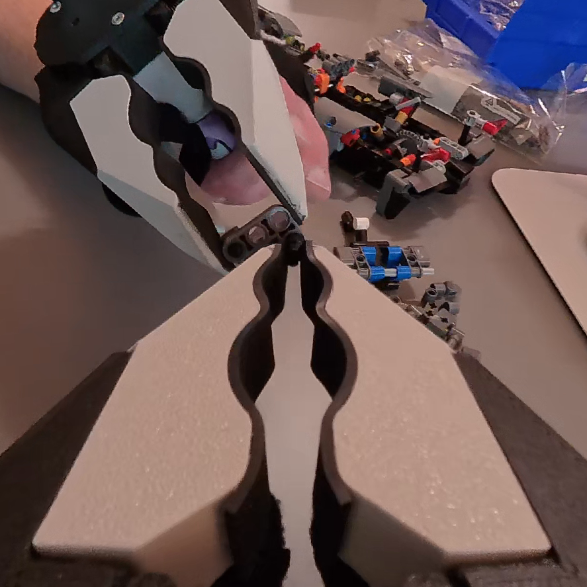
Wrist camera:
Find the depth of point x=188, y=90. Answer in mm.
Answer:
226 mm
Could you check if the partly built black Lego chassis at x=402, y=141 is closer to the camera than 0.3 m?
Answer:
No
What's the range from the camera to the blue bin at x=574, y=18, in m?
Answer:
0.527 m
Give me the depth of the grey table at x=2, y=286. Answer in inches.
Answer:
10.8 in
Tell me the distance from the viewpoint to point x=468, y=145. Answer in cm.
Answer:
40.0 cm
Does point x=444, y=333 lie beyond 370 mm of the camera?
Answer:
No
